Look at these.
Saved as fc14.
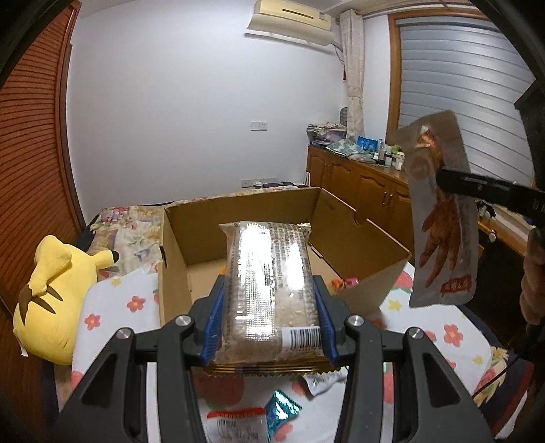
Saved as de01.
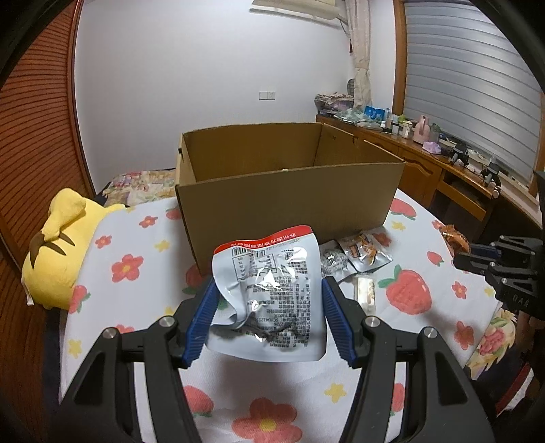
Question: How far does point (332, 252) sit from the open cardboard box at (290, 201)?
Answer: 9.0 centimeters.

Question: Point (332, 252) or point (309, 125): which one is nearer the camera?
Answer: Point (332, 252).

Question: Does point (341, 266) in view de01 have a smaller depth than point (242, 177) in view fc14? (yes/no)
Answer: Yes.

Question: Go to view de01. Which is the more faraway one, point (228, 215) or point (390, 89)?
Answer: Point (390, 89).

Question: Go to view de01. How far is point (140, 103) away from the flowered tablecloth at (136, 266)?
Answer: 191.2 centimeters.

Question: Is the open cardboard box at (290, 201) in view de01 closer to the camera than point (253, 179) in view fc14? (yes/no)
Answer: Yes.

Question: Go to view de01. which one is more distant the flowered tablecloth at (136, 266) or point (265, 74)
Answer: Point (265, 74).

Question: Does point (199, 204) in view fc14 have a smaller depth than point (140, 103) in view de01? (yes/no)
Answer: Yes.

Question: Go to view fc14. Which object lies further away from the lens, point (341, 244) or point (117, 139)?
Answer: Point (117, 139).

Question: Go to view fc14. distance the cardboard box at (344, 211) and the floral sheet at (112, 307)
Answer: 43.3 centimeters.

